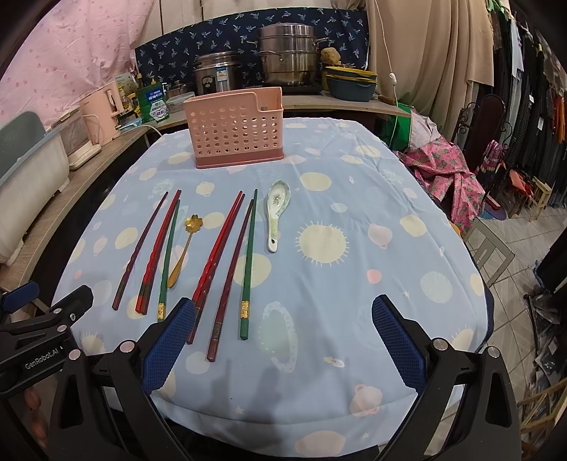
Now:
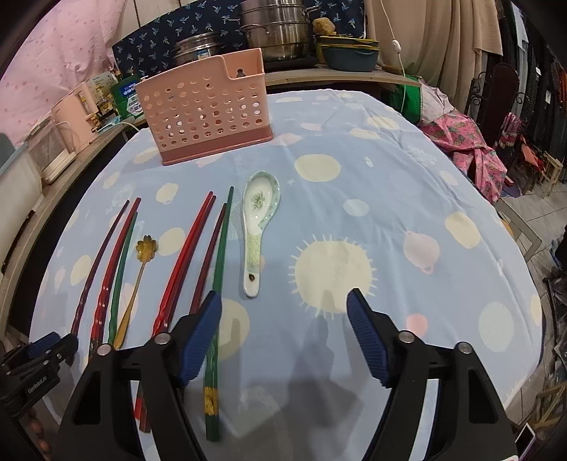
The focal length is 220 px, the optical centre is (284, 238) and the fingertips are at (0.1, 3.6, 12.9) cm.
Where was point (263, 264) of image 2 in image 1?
[279, 235]
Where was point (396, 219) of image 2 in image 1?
[365, 216]
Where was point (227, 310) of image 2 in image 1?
[256, 260]
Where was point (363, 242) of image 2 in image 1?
[342, 227]
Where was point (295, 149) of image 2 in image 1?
[300, 168]
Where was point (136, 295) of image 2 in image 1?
[186, 253]
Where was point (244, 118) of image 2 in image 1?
[265, 141]
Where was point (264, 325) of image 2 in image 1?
[280, 268]
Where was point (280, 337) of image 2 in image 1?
[290, 275]
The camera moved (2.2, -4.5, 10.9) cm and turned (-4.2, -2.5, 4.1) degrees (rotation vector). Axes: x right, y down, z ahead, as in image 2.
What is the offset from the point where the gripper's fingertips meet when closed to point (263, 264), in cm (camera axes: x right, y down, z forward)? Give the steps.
Same point in image 1: (279, 235)
Lens distortion: small
Without the rotation = (279, 235) rotated by (4.2, 2.5, -4.1) degrees = (288, 219)
Shift in y = 219 - 264 = -45 px
Pixels from centre = 219 - 238 = -19 px
Depth = (focal length × move down - pixels from centre × move ahead) / shift = (220 × (-4.5) - (-19) × 10.9) / (-45) = (-990 - (-207.1)) / (-45) = -782.9 / (-45) = 17.4 cm
Right of the camera = (x - centre x) × depth / focal length = (263 - 284) × 17.4 / 220 = -1.7 cm
Down from the camera = (y - centre y) × depth / focal length = (264 - 238) × 17.4 / 220 = 2.1 cm
From the fingertips = (right, down, depth) - fingertips = (-1.7, 2.1, 17.4) - (0.1, 3.6, 12.9) = (-1.8, -1.5, 4.5) cm
Is that point where the fingertips would close? no
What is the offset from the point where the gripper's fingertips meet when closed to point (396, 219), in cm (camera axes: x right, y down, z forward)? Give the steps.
Same point in image 1: (365, 216)
Lens distortion: small
Without the rotation = (365, 216) rotated by (4.2, 2.5, -4.1) degrees = (375, 193)
Shift in y = 193 - 219 = -26 px
Pixels from centre = 193 - 238 = -45 px
Depth = (focal length × move down - pixels from centre × move ahead) / shift = (220 × (-4.5) - (-45) × 10.9) / (-26) = (-990 - (-490.5)) / (-26) = -499.5 / (-26) = 19.2 cm
Right of the camera ≈ 10.8 cm
Down from the camera ≈ -1.8 cm
From the fingertips = (right, down, depth) - fingertips = (10.8, -1.8, 19.2) - (0.1, 3.6, 12.9) = (10.7, -5.4, 6.3) cm
Is that point where the fingertips would close? no
